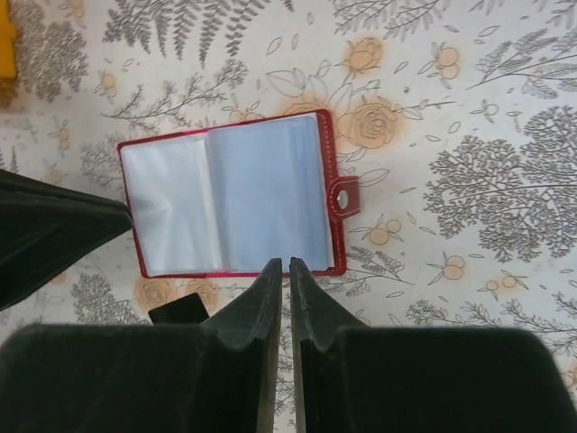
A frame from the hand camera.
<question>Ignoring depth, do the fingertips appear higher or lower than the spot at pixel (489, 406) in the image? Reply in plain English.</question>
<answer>The fingertips are higher in the image.</answer>
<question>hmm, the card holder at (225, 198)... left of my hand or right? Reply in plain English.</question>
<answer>Measured against the claw, the card holder at (225, 198) lies left.</answer>
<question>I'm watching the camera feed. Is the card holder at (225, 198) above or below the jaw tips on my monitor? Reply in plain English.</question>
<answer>In the shot, the card holder at (225, 198) is above the jaw tips.</answer>
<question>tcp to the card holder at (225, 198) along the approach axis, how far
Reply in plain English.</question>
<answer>Along the gripper's pointing direction, the card holder at (225, 198) lies ahead of the fingertips by 3.3 inches.</answer>
